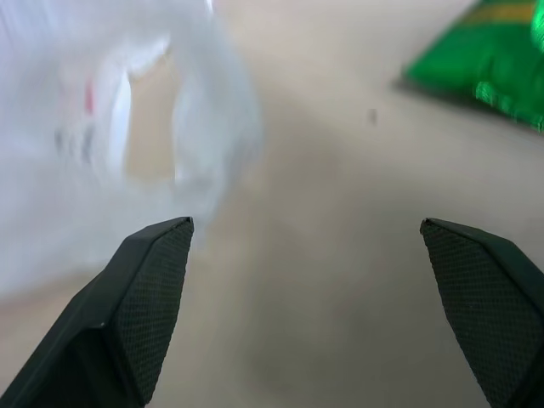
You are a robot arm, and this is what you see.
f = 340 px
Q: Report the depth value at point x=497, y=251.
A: approx. 7.1 cm
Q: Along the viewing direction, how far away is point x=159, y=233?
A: approx. 7.7 cm
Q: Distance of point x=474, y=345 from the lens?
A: approx. 7.6 cm
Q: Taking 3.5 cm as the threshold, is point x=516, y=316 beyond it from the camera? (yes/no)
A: yes
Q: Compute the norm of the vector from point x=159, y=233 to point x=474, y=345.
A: approx. 7.7 cm
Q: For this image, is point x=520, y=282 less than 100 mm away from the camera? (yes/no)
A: yes
